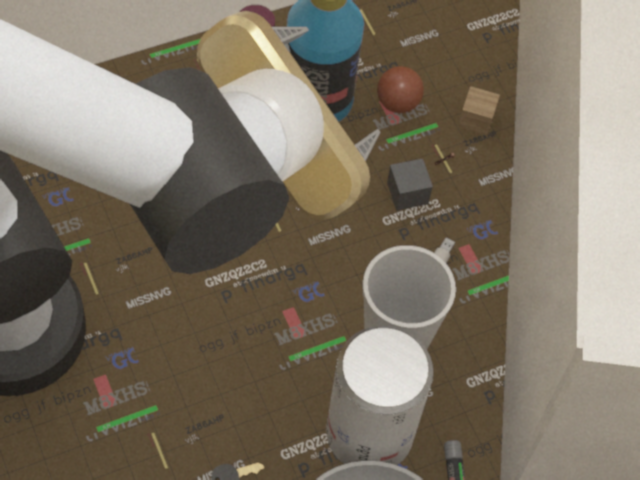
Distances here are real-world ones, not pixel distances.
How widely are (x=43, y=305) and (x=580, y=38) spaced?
1.395ft

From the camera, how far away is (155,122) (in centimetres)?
78.1

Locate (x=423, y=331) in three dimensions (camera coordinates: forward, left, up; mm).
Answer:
(1005, -74, -66)

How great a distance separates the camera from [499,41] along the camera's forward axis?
125.3 cm

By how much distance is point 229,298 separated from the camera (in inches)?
43.67

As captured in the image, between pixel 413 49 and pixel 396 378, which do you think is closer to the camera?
pixel 396 378

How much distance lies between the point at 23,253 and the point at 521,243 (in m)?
0.392

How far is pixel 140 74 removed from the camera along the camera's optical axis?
1211mm

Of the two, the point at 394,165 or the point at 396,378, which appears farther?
the point at 394,165

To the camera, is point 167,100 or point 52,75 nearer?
point 52,75

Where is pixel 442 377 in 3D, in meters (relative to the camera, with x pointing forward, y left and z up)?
(1.086, -0.095, -0.107)

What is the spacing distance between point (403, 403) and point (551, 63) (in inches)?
11.29

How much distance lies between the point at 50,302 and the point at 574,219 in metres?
0.403

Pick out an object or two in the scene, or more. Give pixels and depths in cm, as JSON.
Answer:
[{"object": "block", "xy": [478, 110], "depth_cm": 118.2}, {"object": "cup", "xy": [408, 291], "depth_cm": 106.8}]

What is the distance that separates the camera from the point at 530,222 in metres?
1.053

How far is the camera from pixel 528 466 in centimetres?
96.0

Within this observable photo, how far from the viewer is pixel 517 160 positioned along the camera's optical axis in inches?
45.92

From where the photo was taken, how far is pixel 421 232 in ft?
3.773
